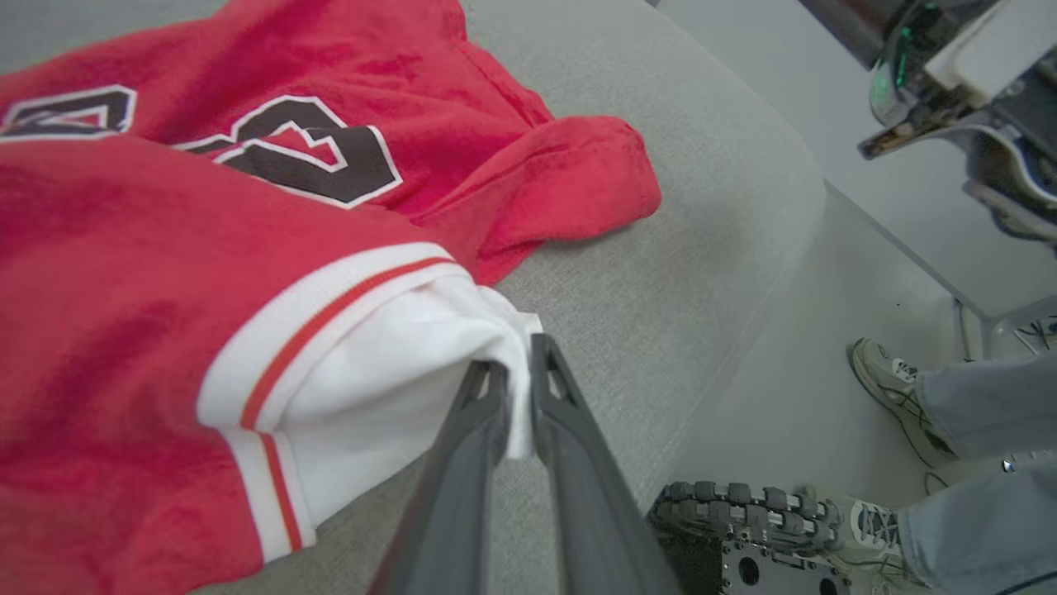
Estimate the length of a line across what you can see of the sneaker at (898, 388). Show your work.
True size ≈ 28.8 cm
Endpoints: (859, 339), (955, 460)
Size in the image = √((955 - 859)² + (460 - 339)²) = 154 px
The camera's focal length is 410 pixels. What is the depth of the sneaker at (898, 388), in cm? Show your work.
Distance from the camera = focal length × true size / size in the image = 410 × 28.8 / 154 = 76.7 cm
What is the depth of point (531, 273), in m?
0.222
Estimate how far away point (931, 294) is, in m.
1.075
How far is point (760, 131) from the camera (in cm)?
39.5
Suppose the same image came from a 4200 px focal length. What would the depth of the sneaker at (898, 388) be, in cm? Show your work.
Distance from the camera = focal length × true size / size in the image = 4200 × 28.8 / 154 = 785.5 cm
